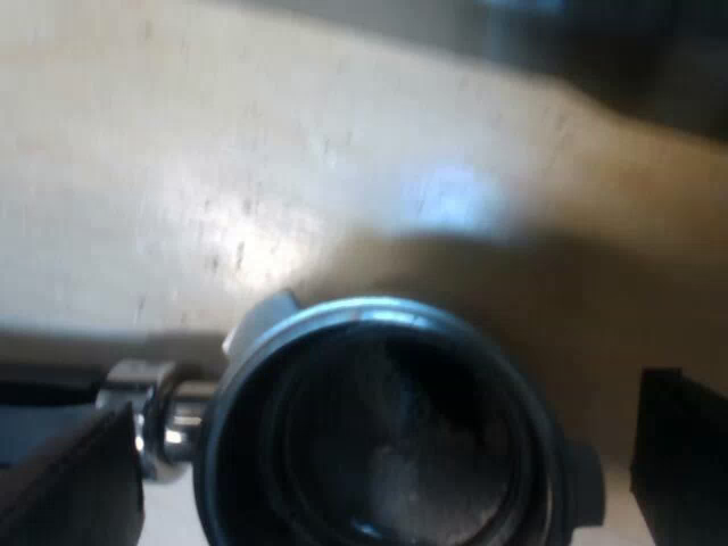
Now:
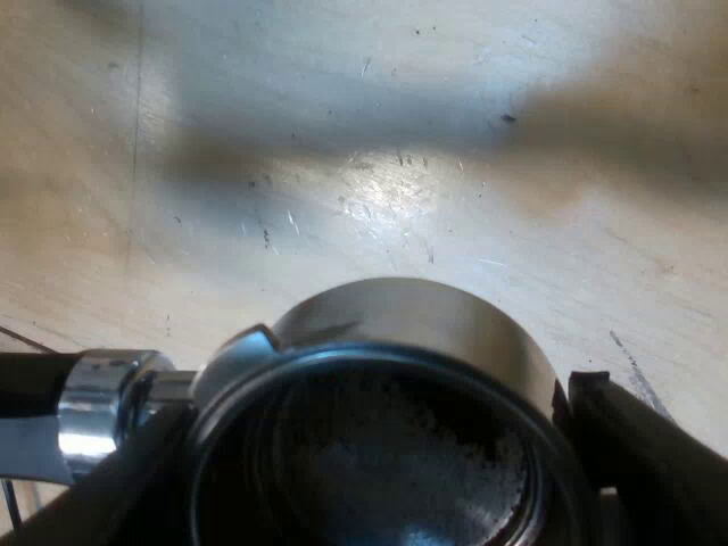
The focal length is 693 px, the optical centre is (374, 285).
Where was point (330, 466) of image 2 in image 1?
moved
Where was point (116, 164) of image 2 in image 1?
out of view
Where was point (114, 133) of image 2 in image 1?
out of view
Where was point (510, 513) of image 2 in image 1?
moved
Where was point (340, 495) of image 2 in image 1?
moved
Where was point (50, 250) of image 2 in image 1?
out of view
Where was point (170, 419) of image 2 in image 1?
on the gripper
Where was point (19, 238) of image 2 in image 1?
out of view
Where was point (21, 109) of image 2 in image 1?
out of view
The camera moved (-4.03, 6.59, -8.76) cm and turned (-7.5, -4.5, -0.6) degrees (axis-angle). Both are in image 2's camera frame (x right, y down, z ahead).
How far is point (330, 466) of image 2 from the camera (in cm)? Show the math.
In image 1: it moved, so can't triangulate
Depth by eye ≈ 12.2 cm
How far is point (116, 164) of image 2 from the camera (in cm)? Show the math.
In image 1: out of view, so can't triangulate
Depth by eye ≈ 29.7 cm
